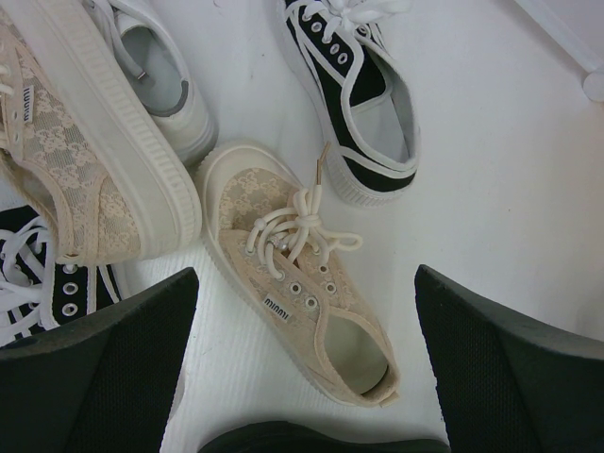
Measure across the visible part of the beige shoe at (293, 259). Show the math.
Actual size ≈ 23.1 cm
Edges: (224, 145), (381, 405)
Apparent size = √((381 - 224)² + (405 - 145)²) = 304 px
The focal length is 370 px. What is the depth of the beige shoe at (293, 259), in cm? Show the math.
Depth = focal length × actual size / apparent size = 370 × 23.1 / 304 = 28.1 cm
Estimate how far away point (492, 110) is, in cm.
40.2
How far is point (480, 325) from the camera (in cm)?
9.0
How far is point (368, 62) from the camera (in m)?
0.310
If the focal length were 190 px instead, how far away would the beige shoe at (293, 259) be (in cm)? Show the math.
Depth = focal length × actual size / apparent size = 190 × 23.1 / 304 = 14.4 cm
